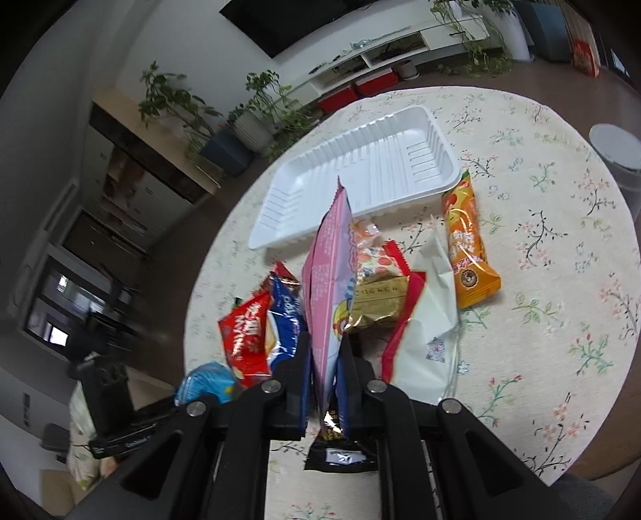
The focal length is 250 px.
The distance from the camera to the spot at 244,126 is 1.876 m.
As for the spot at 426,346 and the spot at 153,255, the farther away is the spot at 153,255.
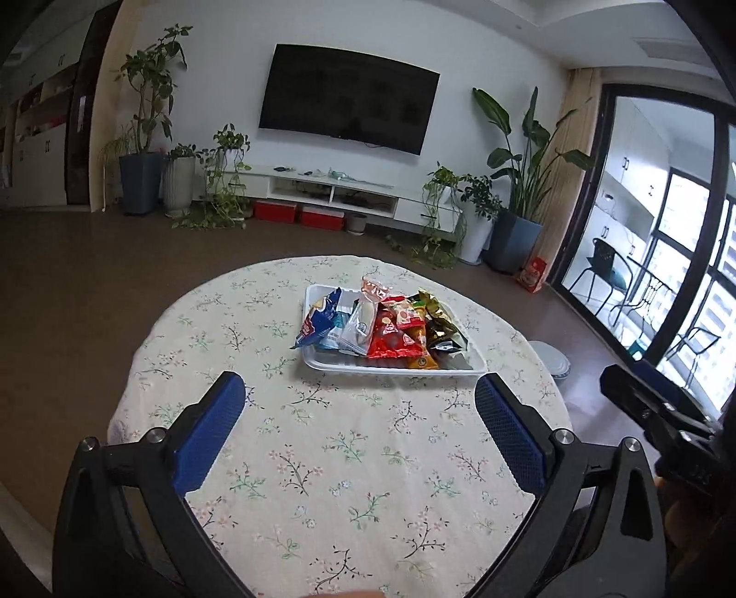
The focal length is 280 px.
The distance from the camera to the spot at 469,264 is 2.277 m.
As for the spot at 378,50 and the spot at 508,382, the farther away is the spot at 378,50.
